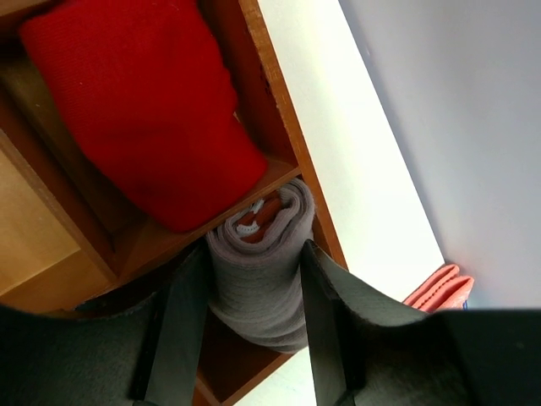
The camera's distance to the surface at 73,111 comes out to 104 millimetres.
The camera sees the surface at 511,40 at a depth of 138 millimetres.
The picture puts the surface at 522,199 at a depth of 192 millimetres.
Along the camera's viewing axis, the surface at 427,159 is 231 millimetres out.
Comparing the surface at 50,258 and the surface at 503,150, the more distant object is the surface at 503,150.
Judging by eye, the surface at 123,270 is 121 millimetres from the camera.
